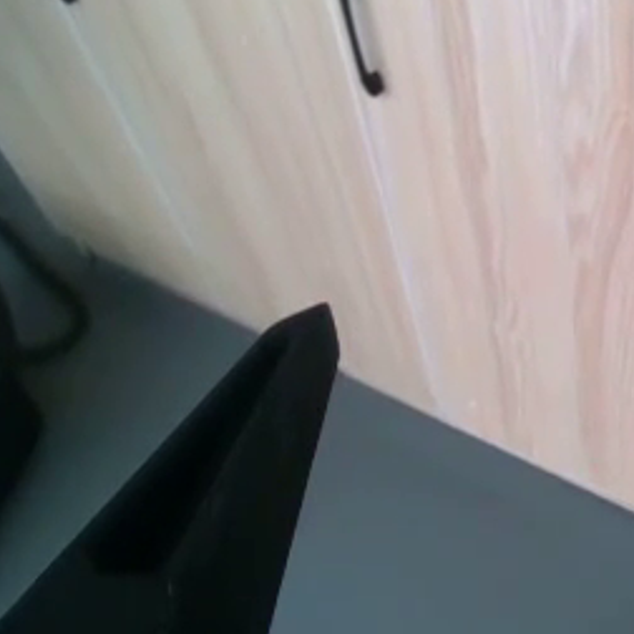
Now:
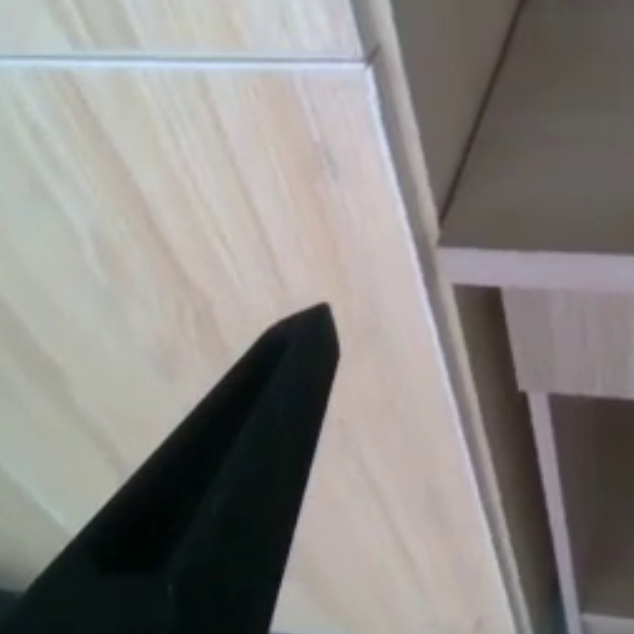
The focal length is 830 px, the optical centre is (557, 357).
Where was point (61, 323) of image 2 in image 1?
[509, 113]
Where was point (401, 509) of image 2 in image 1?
out of view
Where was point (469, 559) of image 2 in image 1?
out of view
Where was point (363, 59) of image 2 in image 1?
out of view
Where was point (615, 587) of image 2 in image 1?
out of view
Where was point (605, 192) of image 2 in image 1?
out of view
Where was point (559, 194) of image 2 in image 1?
out of view
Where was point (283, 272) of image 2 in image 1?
out of view
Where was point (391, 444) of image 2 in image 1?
out of view
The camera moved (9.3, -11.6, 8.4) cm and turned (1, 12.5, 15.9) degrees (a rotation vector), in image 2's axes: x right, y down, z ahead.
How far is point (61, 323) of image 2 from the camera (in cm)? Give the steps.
In image 1: (509, 113)
Lens distortion: small
With the camera's turn undone = (509, 113) rotated by (-1, -12.5, -15.9) degrees = (258, 167)
Disparity in x = 258 − 61 = 197 px
Pixels from centre = 258 − 557 = -299 px
Depth = (focal length × move right − pixels from centre × move ahead) / disparity = (830 × 9.3 − (-299) × 8.4) / 197 = (7719 − (-2511.6)) / 197 = 10230.6 / 197 = 51.9 cm
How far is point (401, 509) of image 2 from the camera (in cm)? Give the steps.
In image 1: out of view, so can't triangulate
Depth ≈ 63.7 cm
